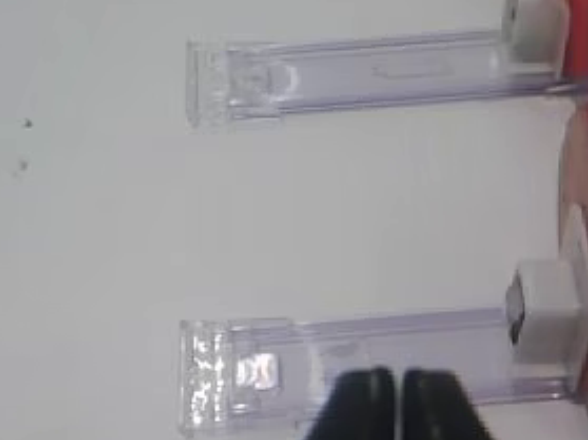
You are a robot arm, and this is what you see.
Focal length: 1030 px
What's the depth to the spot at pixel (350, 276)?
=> ~35.9 cm
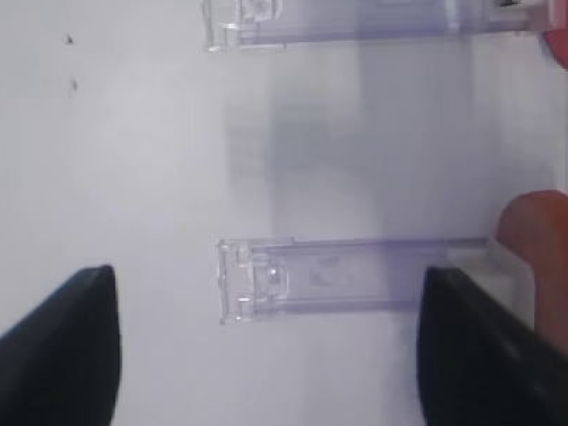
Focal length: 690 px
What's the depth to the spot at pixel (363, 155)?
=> ~31.9 cm
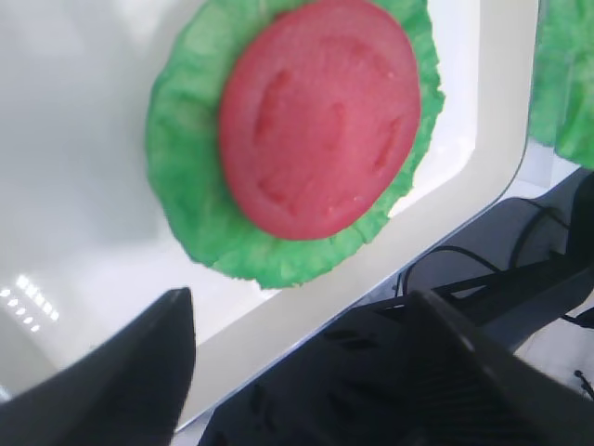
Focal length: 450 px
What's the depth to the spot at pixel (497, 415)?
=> ~7.1 cm
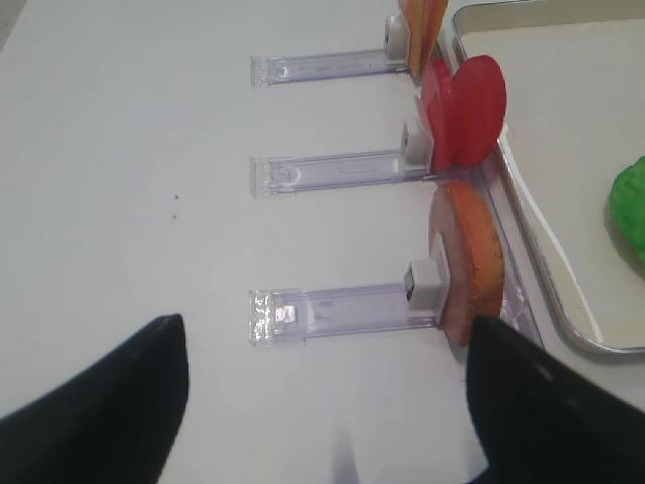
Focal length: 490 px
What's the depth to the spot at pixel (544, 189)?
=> ~39.0 cm
